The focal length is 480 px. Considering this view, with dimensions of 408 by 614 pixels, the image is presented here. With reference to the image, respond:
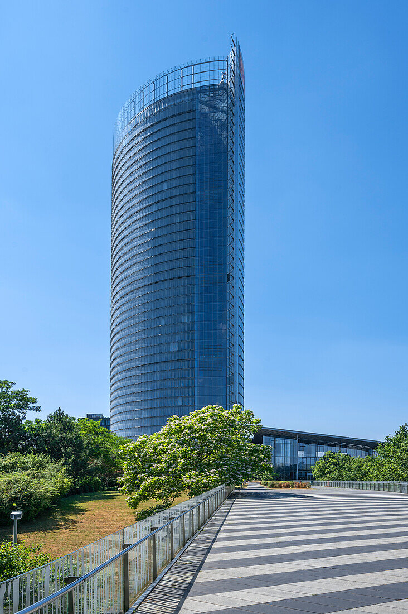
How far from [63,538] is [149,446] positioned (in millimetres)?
7593

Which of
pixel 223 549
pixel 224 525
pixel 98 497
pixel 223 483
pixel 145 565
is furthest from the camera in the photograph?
pixel 98 497

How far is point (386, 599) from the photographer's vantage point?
22.5ft

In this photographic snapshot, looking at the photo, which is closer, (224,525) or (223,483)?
(224,525)

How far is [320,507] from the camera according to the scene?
2162cm

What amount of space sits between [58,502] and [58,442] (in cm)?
1008

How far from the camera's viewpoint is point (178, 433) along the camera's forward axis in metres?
29.8

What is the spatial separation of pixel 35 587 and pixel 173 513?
471 cm

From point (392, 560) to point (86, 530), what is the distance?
2655 centimetres

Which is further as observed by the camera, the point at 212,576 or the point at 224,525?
the point at 224,525

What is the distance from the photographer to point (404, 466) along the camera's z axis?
4384cm

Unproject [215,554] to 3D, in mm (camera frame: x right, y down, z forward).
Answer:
(248, 5122, 9844)

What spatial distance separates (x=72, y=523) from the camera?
110ft

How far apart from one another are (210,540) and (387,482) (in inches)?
1250

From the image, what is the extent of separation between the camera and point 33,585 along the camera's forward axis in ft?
20.9

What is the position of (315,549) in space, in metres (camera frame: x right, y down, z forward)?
(2.49, 5.40, 10.59)

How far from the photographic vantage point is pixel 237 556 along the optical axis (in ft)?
31.9

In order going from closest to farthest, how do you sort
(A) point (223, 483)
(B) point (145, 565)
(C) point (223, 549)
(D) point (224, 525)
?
(B) point (145, 565) → (C) point (223, 549) → (D) point (224, 525) → (A) point (223, 483)

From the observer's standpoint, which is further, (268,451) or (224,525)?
(268,451)

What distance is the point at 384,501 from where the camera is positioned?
26.5 metres

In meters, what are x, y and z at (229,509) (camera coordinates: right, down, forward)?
(1.06, 8.30, 19.47)

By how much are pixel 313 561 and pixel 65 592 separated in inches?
243

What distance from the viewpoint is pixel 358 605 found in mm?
6531
